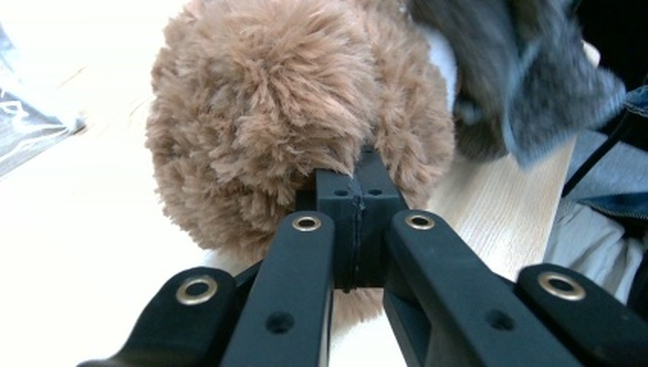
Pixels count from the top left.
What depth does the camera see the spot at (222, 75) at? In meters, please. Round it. It's 0.09 meters away.
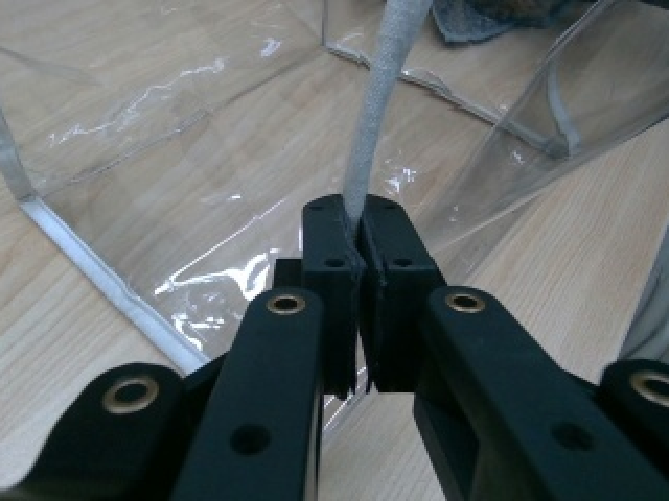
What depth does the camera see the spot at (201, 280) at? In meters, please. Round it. It's 0.22 meters away.
